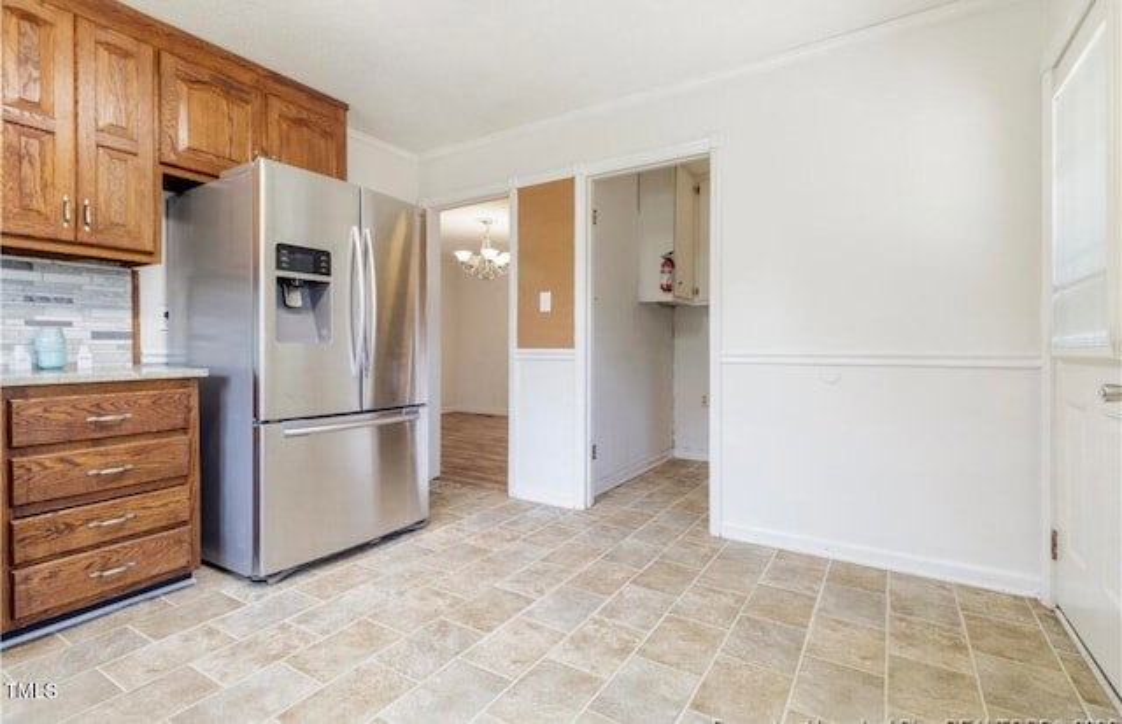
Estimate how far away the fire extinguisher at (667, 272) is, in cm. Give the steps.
Edges: (668, 251), (665, 293)
Physical size ≈ 33.2 cm
Apparent size = sqrt((668 - 665)^2 + (293 - 251)^2) = 42 px
Focal length ≈ 540 px
Distance from the camera = focal length * physical size / apparent size = 540 * 33.2 / 42 = 426.9 cm
